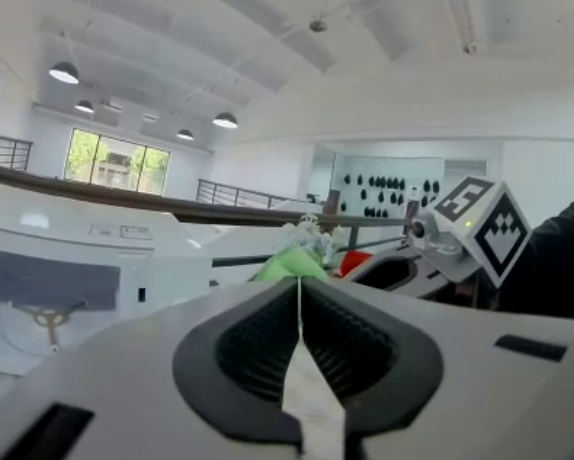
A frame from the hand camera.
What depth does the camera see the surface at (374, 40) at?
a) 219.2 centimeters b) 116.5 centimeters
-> a
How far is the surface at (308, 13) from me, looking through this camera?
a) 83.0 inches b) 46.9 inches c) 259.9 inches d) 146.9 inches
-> a
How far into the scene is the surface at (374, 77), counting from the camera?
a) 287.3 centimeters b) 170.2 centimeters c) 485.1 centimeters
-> a
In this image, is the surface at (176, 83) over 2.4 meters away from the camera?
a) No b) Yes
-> b
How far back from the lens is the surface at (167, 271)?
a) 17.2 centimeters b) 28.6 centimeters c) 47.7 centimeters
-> b
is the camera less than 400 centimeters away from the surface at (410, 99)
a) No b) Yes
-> b
